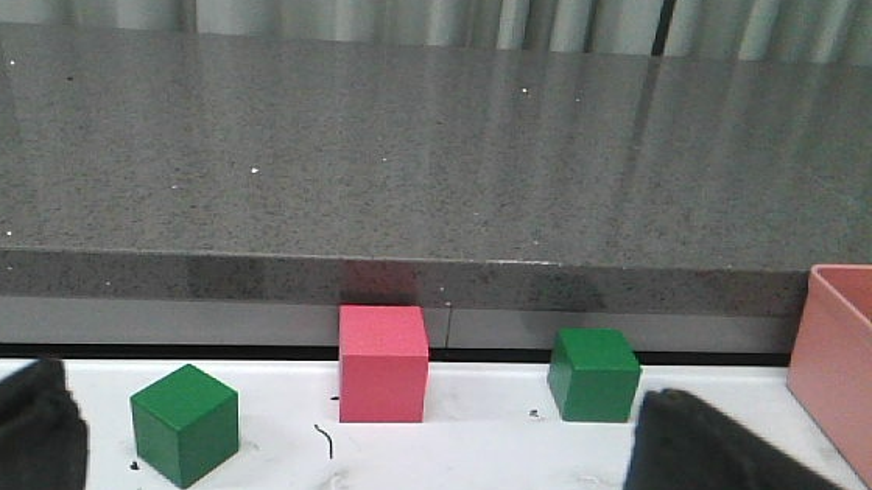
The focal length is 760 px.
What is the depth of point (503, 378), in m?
0.587
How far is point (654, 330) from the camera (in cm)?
59.9
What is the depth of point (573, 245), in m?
0.587
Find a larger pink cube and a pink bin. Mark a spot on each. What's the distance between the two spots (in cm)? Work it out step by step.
Larger pink cube: pixel (382, 338), depth ≈ 52.2 cm
Pink bin: pixel (832, 353), depth ≈ 53.6 cm
Offset in the image plane ≈ 31.3 cm
Depth offset = 53.6 − 52.2 = 1.4 cm
Straight-line distance = √(offset in the image plane² + depth offset²) = √(31.3² + 1.4²) = 31.3 cm
